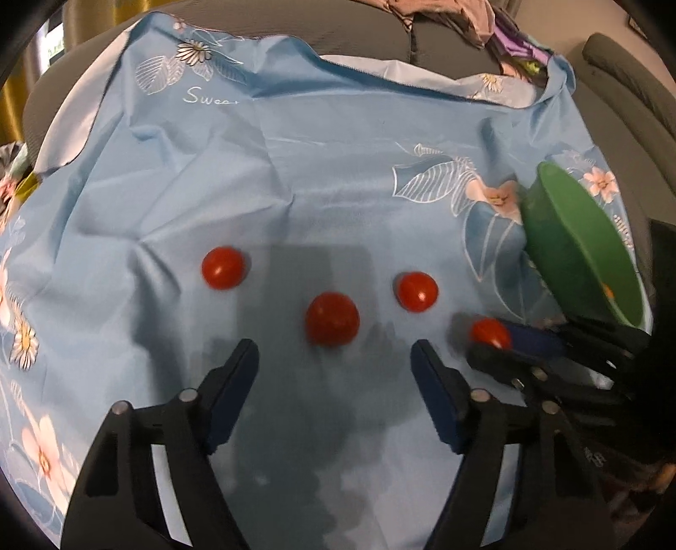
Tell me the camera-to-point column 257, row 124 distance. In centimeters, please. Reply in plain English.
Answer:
Roughly 25.4 centimetres from the viewpoint.
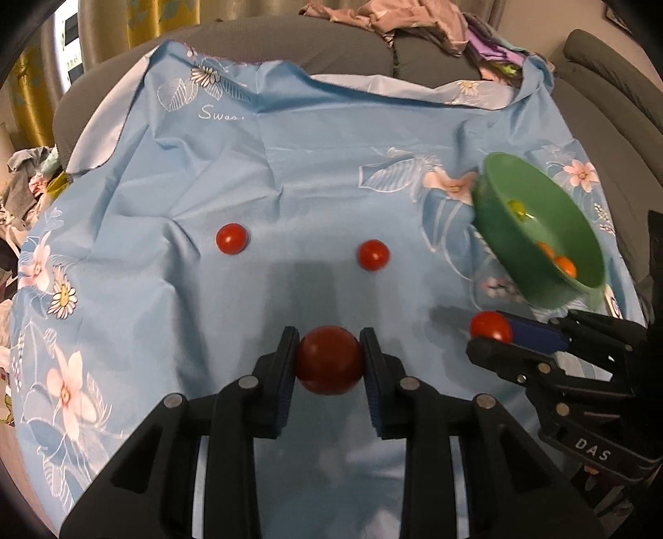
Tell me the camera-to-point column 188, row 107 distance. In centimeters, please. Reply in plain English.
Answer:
Roughly 31.6 centimetres from the viewpoint.
